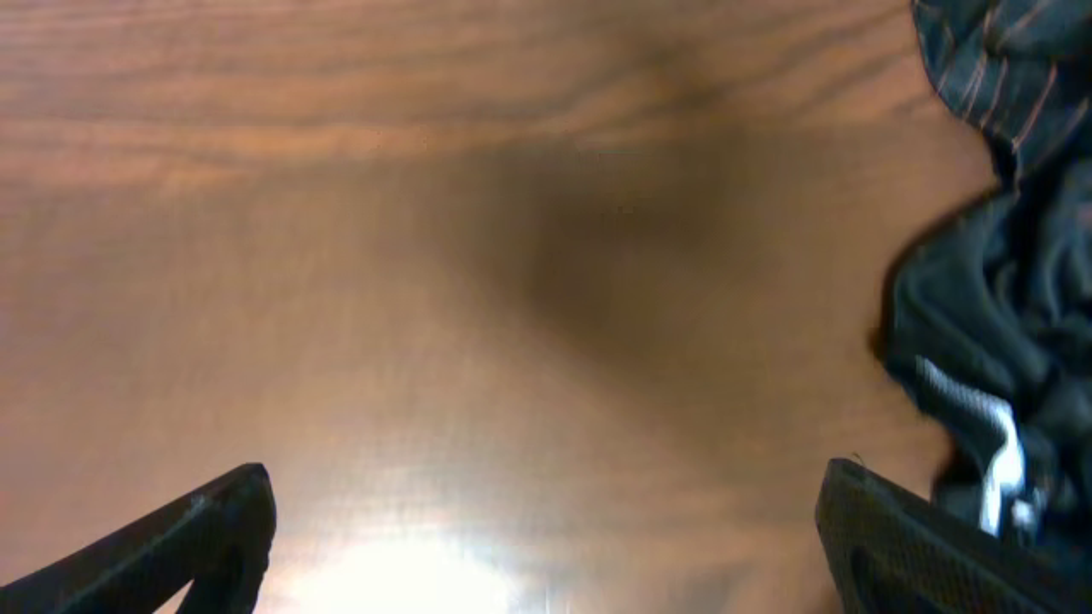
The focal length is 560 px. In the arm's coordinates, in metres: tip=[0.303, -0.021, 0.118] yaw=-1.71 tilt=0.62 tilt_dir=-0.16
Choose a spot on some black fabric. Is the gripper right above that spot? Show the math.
Black fabric: at (992, 287)
Where the gripper would land: (537, 452)
Error right in the image ≈ 0.185 m
Error up in the image ≈ 0.067 m
Image right, in the arm's axes = (cos(yaw), sin(yaw)) = (cos(-1.71), sin(-1.71)) = (-0.139, -0.990)
Image up, in the arm's axes = (-sin(yaw), cos(yaw)) = (0.990, -0.139)
Move = error right × image right + error up × image up = 0.185 × (-0.139, -0.990) + 0.067 × (0.990, -0.139) = (0.041, -0.192) m
Target = tip + move = (0.303, -0.021) + (0.041, -0.192) = (0.344, -0.213) m
Length of the move = √(0.041² + (-0.192)²) = 0.196 m
Lined up (within 0.02 m)? 0.196 ≥ 0.02, so no
